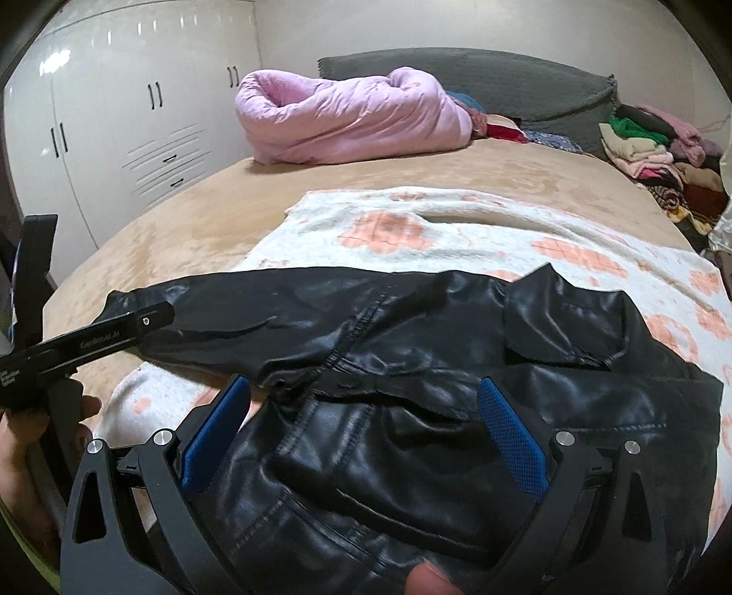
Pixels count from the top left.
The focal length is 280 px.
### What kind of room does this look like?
It looks like a bedroom, with a large bed and a fitted wardrobe.

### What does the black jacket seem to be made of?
Leather or imitation leather

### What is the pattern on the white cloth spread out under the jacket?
It has scattered orange-pink patches on a white background.

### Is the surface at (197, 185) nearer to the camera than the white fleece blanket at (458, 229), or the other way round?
the white fleece blanket at (458, 229)

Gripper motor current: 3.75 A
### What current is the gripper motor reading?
3.75 A

